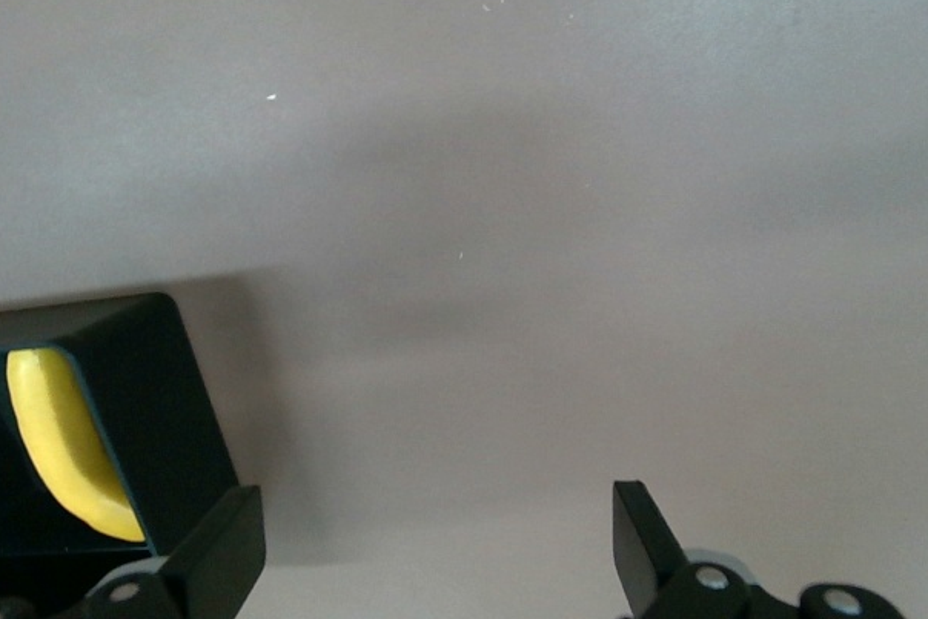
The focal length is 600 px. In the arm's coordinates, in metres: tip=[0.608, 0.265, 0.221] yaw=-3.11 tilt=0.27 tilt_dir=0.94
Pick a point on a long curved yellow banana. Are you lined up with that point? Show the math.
Long curved yellow banana: at (63, 449)
Going straight down, the gripper lands at: (515, 259)
Gap right in the picture ~ -0.320 m
Gap up in the picture ~ -0.139 m
Picture right, in the arm's axes = (cos(yaw), sin(yaw)) = (cos(-3.11), sin(-3.11)) = (-1.000, -0.032)
Picture up, in the arm's axes = (-sin(yaw), cos(yaw)) = (0.032, -1.000)
Move = gap right * picture right + gap up * picture up = -0.320 * (-1.000, -0.032) + (-0.139) * (0.032, -1.000) = (0.316, 0.149) m
Target = tip + move = (0.608, 0.265) + (0.316, 0.149) = (0.924, 0.414) m
Distance to move = sqrt(0.316**2 + 0.149**2) = 0.349 m
Lined up (within 0.02 m)? 0.349 >= 0.02, so no
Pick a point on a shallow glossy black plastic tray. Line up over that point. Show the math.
Shallow glossy black plastic tray: at (168, 398)
Going straight down, the gripper lands at: (515, 259)
Gap right in the picture ~ -0.227 m
Gap up in the picture ~ -0.091 m
Picture right, in the arm's axes = (cos(yaw), sin(yaw)) = (cos(-3.11), sin(-3.11)) = (-1.000, -0.032)
Picture up, in the arm's axes = (-sin(yaw), cos(yaw)) = (0.032, -1.000)
Move = gap right * picture right + gap up * picture up = -0.227 * (-1.000, -0.032) + (-0.091) * (0.032, -1.000) = (0.224, 0.098) m
Target = tip + move = (0.608, 0.265) + (0.224, 0.098) = (0.832, 0.363) m
Distance to move = sqrt(0.224**2 + 0.098**2) = 0.244 m
Already lined up (within 0.02 m)? 0.244 >= 0.02, so no
